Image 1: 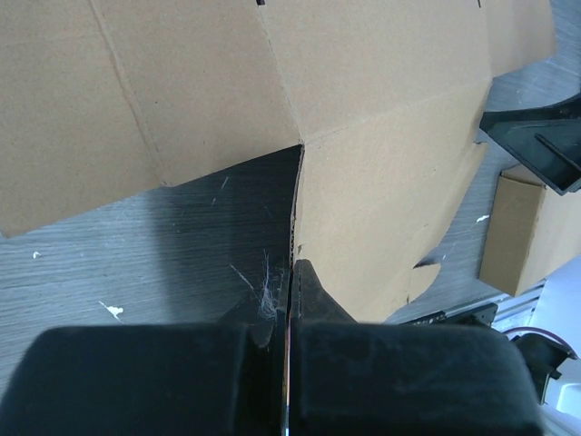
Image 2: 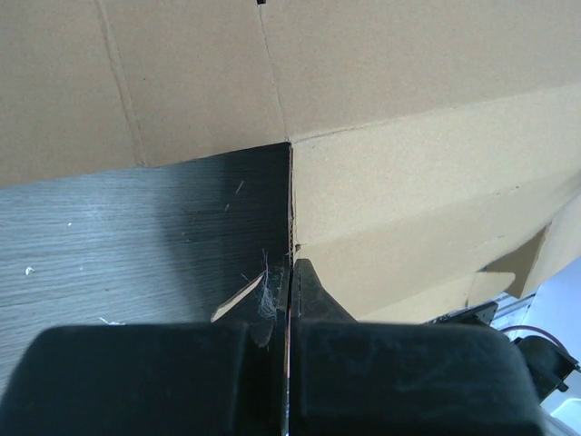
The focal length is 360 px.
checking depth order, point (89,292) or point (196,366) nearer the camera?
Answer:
It looks like point (196,366) is nearer.
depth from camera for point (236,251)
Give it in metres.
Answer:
Close to 0.275 m.
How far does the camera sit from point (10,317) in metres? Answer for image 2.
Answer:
Somewhere near 0.203 m.
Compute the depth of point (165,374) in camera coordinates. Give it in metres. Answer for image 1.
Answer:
Close to 0.031 m.
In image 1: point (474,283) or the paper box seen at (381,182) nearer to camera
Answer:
The paper box seen at (381,182) is the nearer one.
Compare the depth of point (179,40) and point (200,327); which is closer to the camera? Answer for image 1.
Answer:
Point (200,327), I think.
